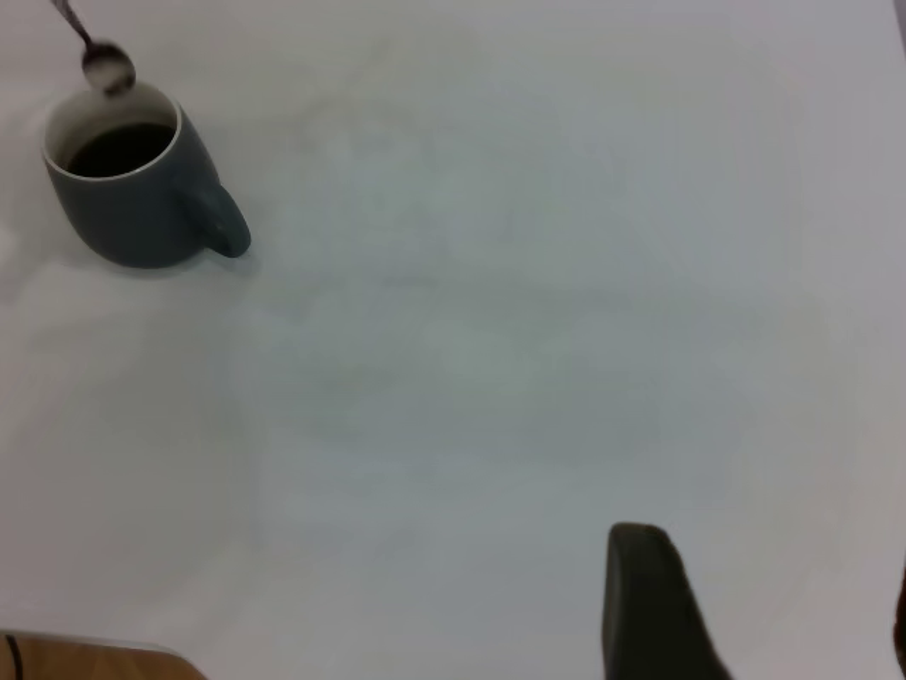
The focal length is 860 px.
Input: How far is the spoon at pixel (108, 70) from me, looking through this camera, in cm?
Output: ~54.9 cm.
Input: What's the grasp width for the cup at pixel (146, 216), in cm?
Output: ~9.6 cm.
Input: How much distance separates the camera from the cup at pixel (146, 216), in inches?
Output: ~21.0 in.
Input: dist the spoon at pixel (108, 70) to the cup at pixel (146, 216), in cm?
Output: ~10.0 cm.
